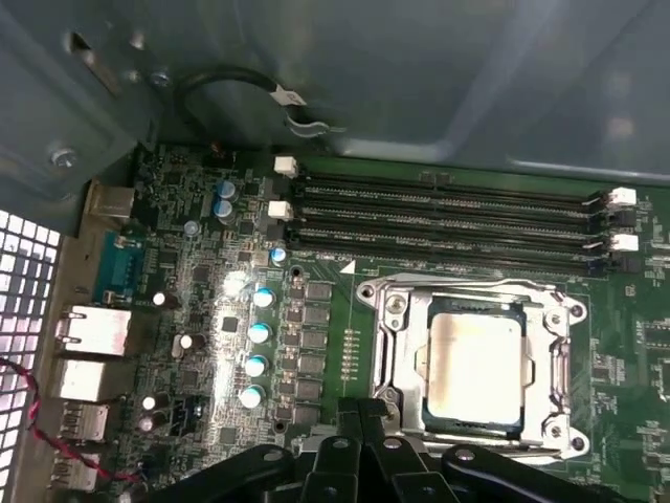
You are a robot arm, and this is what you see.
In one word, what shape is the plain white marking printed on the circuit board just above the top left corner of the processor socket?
Triangle

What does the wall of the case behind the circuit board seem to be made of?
Grey metal

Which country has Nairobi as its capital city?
Kenya

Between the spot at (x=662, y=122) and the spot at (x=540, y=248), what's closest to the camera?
In the depth comparison of the spot at (x=662, y=122) and the spot at (x=540, y=248), the closer one is the spot at (x=662, y=122).

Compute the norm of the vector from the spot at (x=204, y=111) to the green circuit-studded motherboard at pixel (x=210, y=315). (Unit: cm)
The estimated distance from the green circuit-studded motherboard at pixel (x=210, y=315) to the spot at (x=204, y=111) is 8.7 cm.

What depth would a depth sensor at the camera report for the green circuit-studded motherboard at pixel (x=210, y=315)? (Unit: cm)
From where the picture was taken, the green circuit-studded motherboard at pixel (x=210, y=315) is about 18.5 cm away.

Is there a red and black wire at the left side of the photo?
Yes, there is

